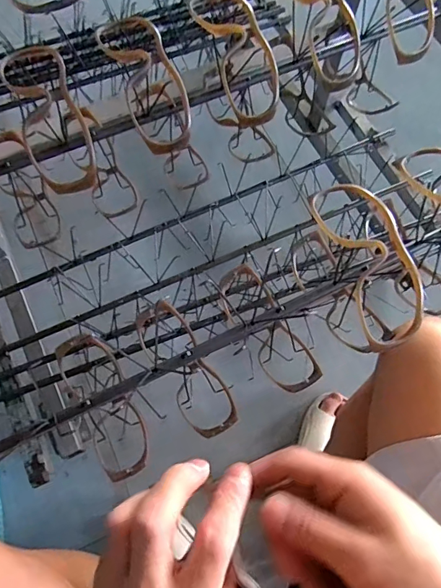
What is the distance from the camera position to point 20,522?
2.311 ft

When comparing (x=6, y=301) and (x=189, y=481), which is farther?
(x=6, y=301)

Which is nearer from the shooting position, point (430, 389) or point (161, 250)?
point (430, 389)

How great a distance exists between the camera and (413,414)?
42.1cm

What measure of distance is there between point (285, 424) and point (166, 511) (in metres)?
0.60

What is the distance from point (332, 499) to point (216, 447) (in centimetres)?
56.5

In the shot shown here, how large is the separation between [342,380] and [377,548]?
56.2cm

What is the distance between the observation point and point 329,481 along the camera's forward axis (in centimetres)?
25.0

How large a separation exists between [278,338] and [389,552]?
572mm

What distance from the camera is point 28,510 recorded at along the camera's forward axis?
719 mm

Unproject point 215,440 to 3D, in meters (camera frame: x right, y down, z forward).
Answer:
(-0.008, 0.265, 0.786)

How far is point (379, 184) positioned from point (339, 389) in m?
0.37

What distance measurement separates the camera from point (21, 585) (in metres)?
0.40

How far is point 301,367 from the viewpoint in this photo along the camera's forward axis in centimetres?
80.8

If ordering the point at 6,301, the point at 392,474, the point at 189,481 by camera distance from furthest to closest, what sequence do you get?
the point at 6,301, the point at 392,474, the point at 189,481

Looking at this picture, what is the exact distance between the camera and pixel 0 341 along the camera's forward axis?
62.5 cm

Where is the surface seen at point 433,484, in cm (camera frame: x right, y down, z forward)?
(18.5, 16.5, 37.6)

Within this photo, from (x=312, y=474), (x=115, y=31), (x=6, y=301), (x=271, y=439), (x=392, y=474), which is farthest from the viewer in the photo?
(x=271, y=439)

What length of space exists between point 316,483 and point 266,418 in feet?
1.81

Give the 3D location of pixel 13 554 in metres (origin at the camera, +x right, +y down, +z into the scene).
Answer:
(-0.199, 0.251, 0.418)

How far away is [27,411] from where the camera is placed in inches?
23.39

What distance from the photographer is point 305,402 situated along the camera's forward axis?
2.603 feet
